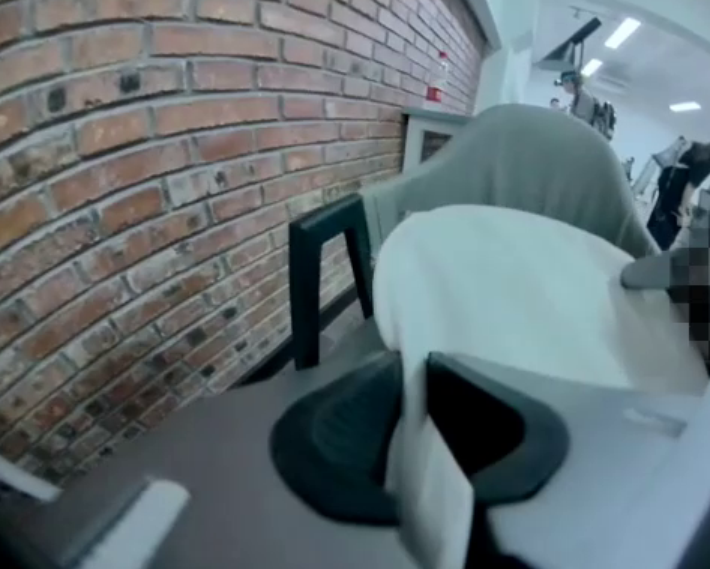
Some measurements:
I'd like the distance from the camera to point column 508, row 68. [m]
0.986 meters

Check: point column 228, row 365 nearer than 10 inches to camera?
no

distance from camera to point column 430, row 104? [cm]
63.7 centimeters

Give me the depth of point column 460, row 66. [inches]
32.3 inches

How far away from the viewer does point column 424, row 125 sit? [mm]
666 millimeters

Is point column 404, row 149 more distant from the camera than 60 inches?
no

